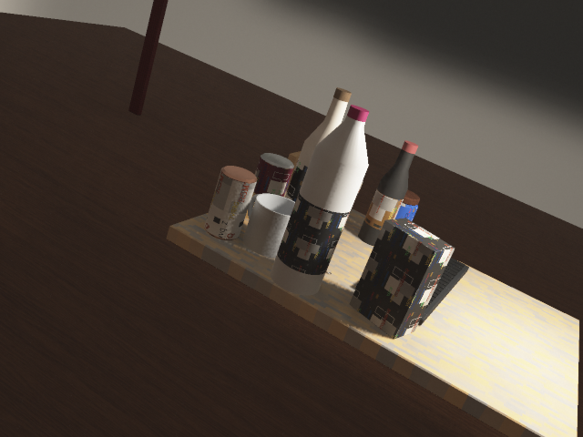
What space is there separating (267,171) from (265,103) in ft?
14.754

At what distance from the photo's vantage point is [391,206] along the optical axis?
4.006ft

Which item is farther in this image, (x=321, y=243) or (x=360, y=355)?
(x=360, y=355)

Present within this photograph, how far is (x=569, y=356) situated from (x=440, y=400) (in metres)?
1.022

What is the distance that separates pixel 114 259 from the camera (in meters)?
2.161

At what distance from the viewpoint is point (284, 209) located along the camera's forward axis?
109.9 centimetres

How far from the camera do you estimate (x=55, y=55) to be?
181.13 inches

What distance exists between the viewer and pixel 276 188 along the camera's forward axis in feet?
3.962

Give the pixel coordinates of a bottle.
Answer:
(322, 207)

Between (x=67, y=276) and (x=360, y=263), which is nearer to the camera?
(x=360, y=263)

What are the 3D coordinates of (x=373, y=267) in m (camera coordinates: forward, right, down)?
(0.940, 0.133, 0.079)

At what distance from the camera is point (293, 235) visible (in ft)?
3.048

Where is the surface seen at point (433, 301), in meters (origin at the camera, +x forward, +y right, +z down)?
(1.064, 0.259, 0.152)

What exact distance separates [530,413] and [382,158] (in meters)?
4.298

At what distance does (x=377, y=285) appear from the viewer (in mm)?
937

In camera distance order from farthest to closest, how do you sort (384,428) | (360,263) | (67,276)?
1. (67,276)
2. (384,428)
3. (360,263)

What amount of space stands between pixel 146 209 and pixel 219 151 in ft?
3.962

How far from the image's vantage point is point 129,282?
2059mm
